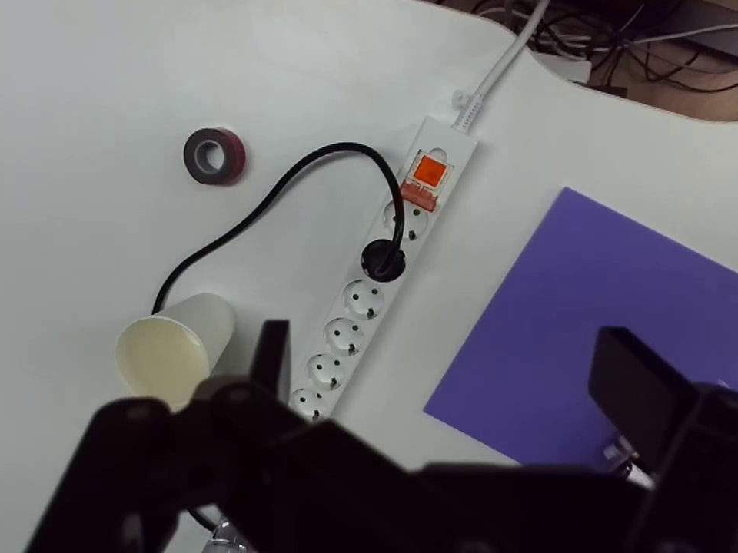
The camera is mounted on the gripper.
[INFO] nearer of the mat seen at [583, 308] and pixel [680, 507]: pixel [680, 507]
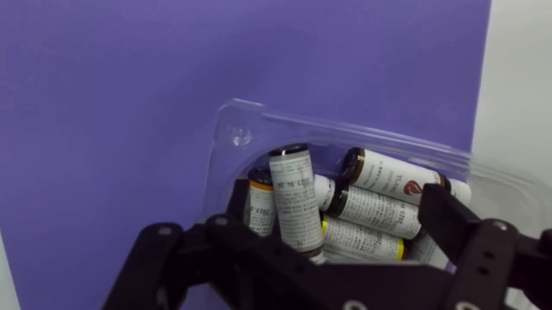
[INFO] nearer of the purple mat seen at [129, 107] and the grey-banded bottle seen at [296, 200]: the grey-banded bottle
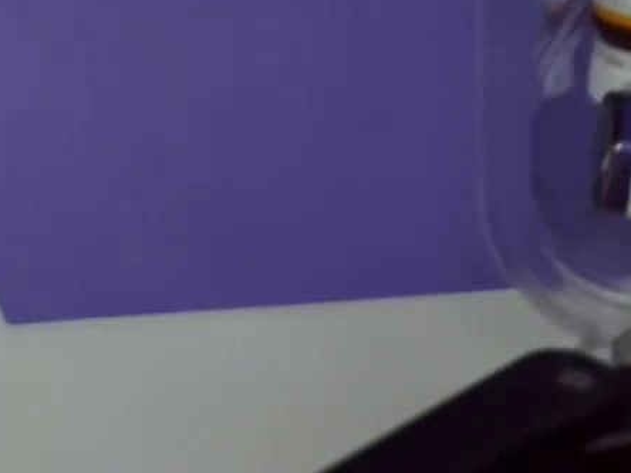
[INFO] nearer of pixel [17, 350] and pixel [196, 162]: pixel [196, 162]
